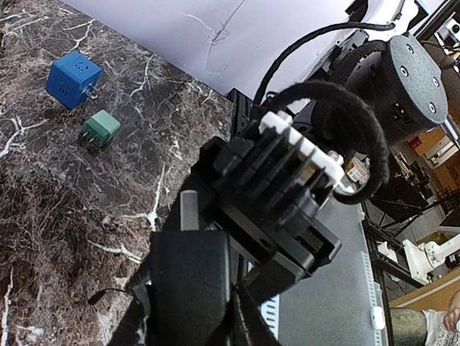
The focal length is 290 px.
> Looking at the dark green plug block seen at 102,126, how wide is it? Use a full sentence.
For the dark green plug block seen at 102,126, the width is 4.4 cm.
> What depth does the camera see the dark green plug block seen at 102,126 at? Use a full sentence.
The dark green plug block seen at 102,126 is at a depth of 39.7 cm.
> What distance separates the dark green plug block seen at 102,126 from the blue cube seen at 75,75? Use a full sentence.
The vector from the dark green plug block seen at 102,126 to the blue cube seen at 75,75 has a length of 8.5 cm.
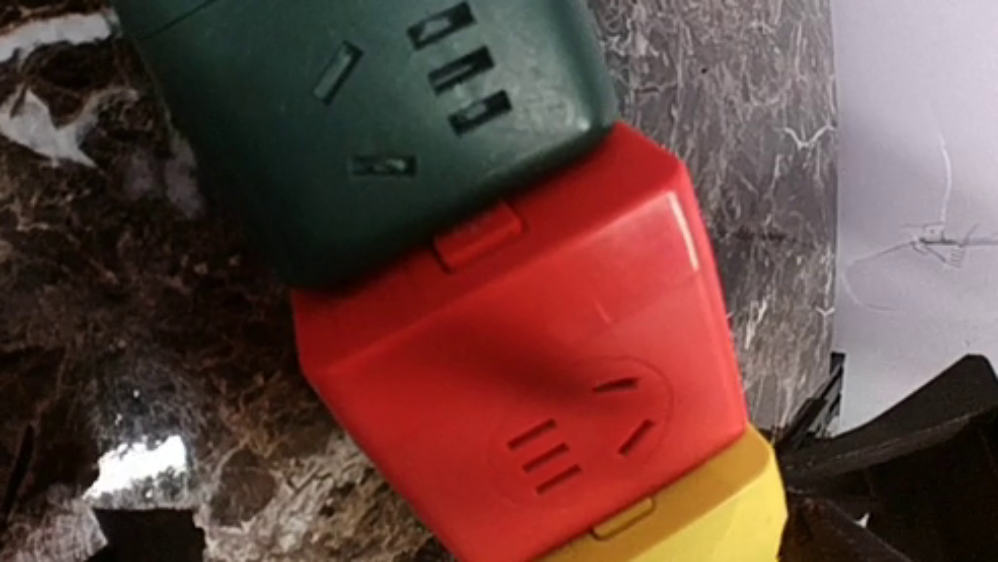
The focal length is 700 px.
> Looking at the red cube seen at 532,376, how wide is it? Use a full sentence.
For the red cube seen at 532,376, the width is 5.6 cm.
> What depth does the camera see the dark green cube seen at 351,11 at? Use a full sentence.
The dark green cube seen at 351,11 is at a depth of 8.0 cm.
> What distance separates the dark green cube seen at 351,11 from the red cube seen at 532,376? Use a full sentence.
The vector from the dark green cube seen at 351,11 to the red cube seen at 532,376 has a length of 5.4 cm.
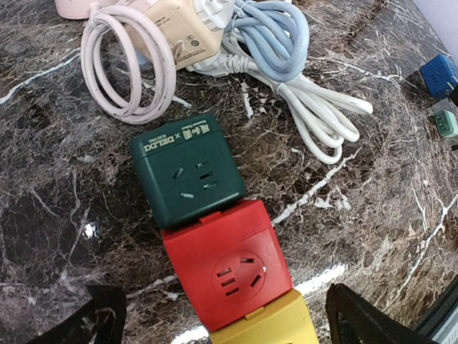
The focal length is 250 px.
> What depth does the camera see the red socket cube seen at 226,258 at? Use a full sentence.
The red socket cube seen at 226,258 is at a depth of 12.4 cm.
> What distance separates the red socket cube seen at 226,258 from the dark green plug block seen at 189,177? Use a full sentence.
The vector from the red socket cube seen at 226,258 to the dark green plug block seen at 189,177 has a length of 4.8 cm.
